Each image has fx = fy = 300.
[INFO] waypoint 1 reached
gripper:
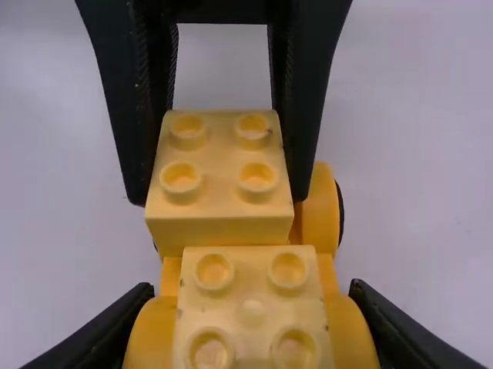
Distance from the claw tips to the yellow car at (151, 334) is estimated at 37 millimetres.
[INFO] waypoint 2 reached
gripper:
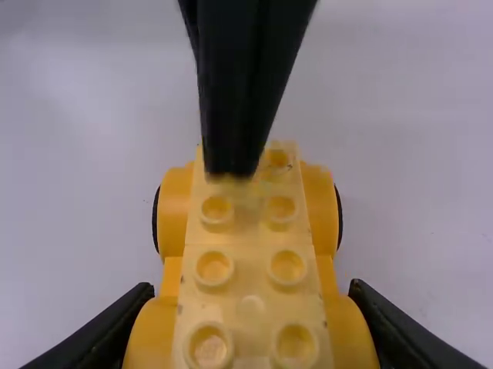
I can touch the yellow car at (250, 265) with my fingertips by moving 0 millimetres to the right, 26 millimetres up and 15 millimetres back.
